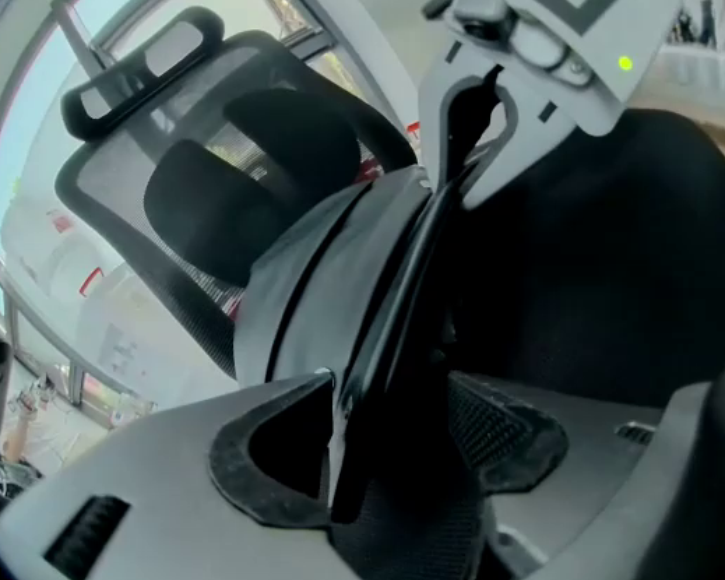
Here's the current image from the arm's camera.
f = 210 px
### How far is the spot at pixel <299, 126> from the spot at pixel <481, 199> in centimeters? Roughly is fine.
Around 31 centimetres, point to point.

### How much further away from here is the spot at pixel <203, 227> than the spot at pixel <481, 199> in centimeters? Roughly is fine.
Approximately 11 centimetres.

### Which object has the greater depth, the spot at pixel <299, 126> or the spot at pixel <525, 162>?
That would be the spot at pixel <299, 126>.

